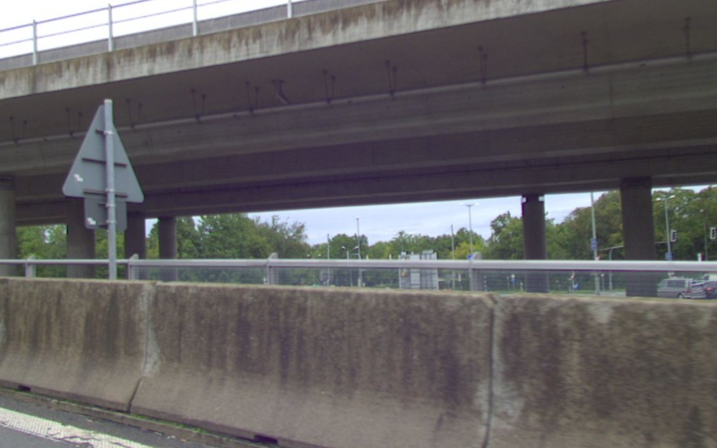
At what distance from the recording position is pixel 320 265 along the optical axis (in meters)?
6.22

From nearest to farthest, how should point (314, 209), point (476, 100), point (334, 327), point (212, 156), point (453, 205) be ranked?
point (476, 100) → point (212, 156) → point (453, 205) → point (314, 209) → point (334, 327)

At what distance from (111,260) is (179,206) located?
3034cm

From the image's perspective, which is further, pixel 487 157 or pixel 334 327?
pixel 334 327

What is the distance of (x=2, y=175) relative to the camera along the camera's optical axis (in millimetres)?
21715

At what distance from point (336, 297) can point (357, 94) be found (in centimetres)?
1323

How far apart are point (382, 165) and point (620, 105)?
1062cm

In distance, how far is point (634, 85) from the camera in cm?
1527

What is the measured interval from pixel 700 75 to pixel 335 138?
807 centimetres

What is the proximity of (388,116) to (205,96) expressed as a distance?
14.7 feet

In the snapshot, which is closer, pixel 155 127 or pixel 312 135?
pixel 312 135

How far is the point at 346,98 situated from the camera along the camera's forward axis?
1738 centimetres

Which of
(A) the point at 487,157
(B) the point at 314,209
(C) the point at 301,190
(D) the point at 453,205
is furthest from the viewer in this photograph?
(B) the point at 314,209

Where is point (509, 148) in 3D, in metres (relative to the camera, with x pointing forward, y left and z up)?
(23.53, -4.91, 2.41)

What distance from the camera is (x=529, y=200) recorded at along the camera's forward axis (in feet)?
126

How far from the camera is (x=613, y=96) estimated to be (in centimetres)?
1545

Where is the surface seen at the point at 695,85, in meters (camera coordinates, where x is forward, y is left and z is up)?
(14.91, -6.82, 2.72)

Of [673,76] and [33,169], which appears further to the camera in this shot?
[33,169]

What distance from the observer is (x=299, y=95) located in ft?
57.2

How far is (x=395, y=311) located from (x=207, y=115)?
50.8 feet

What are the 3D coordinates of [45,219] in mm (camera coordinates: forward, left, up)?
(40264, 18142, 271)

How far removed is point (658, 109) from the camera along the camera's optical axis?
1557cm

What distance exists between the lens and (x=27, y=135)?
20.6 metres
